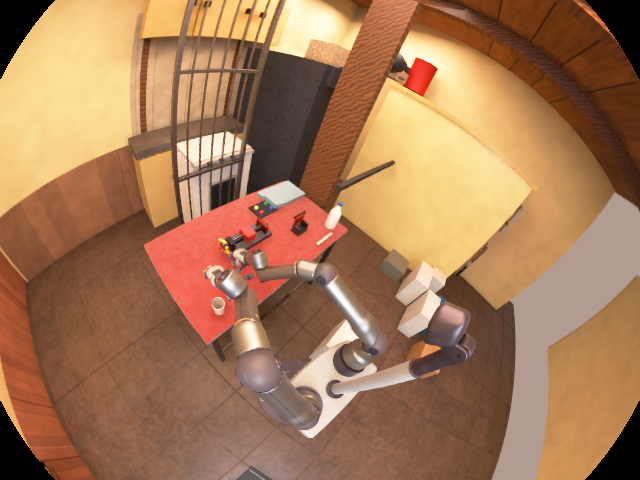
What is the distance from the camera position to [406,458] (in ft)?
3.567

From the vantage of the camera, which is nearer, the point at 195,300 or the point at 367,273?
the point at 195,300

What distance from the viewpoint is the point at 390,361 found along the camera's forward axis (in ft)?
5.807

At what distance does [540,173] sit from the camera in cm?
168.2

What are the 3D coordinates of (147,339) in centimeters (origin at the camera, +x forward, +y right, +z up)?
(118.7, -136.0, -78.4)

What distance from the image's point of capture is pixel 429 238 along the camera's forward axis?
94.01 inches

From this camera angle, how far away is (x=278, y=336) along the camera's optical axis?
164.3cm

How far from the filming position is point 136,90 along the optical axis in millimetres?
1050

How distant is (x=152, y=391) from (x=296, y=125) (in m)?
2.423

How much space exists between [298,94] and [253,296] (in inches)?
64.48

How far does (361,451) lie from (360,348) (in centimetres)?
127.9

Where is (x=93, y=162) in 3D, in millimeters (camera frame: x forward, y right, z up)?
(1084, -2067, 707)

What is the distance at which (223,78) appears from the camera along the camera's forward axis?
66.38 inches

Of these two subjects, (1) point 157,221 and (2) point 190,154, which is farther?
(1) point 157,221

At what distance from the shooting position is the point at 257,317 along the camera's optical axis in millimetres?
481

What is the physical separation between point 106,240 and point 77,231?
15.57 inches

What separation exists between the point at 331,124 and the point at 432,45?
94.01 inches

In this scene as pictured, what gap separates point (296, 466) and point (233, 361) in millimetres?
971

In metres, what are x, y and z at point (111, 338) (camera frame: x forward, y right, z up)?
(1.023, -1.687, -0.797)

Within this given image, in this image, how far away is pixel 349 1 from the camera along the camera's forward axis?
171.6cm

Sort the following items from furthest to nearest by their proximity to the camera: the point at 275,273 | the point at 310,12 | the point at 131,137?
the point at 310,12 → the point at 131,137 → the point at 275,273

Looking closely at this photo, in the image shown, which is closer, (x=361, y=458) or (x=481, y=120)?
(x=361, y=458)

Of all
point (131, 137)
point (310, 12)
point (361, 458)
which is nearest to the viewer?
point (361, 458)
